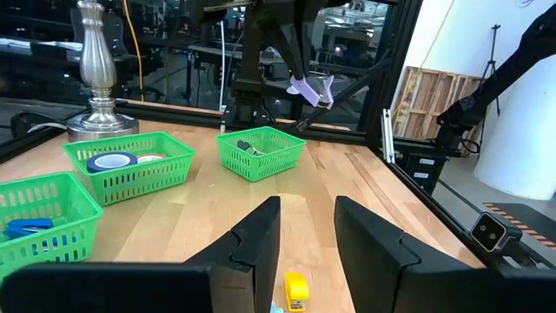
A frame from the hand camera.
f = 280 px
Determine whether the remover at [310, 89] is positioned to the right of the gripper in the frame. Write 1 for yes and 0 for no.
1
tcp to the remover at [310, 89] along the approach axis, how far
22.8 centimeters.
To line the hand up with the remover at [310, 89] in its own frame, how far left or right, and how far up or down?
2.3 centimeters to the right; 2.1 centimeters up.
